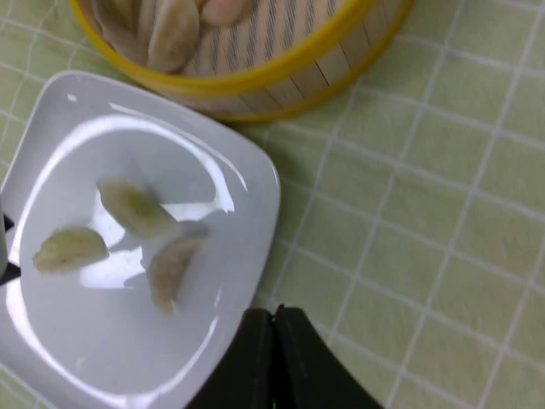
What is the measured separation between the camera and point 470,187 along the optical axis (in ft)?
1.092

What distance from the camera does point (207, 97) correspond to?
34.1cm

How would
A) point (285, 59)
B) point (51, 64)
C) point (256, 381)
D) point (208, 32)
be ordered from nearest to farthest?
point (256, 381) < point (285, 59) < point (208, 32) < point (51, 64)

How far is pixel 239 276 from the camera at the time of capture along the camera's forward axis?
1.173 feet

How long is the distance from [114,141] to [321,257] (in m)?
0.190

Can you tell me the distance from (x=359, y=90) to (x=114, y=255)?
0.221m

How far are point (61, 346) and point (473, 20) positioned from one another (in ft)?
1.252

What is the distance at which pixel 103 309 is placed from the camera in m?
0.392

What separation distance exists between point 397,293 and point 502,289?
0.203 feet

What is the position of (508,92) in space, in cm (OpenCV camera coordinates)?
(15.0, -7.1, 33.5)

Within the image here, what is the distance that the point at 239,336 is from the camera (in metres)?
0.099

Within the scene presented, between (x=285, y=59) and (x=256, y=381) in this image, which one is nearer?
(x=256, y=381)

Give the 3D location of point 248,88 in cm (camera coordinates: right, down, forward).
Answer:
(-1.5, -7.3, 32.4)

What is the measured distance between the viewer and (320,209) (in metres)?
0.359

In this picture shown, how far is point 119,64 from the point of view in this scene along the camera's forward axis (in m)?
0.349

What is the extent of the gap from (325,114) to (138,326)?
20.7 centimetres

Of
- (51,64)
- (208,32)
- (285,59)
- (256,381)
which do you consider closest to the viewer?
(256,381)

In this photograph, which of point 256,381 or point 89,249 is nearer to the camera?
point 256,381

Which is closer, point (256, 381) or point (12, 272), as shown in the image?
point (256, 381)

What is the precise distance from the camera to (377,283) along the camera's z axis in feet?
1.117

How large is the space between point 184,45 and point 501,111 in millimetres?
220

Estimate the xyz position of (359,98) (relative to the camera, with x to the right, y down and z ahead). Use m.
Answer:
(0.060, -0.074, 0.362)

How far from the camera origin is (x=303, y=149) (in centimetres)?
36.7
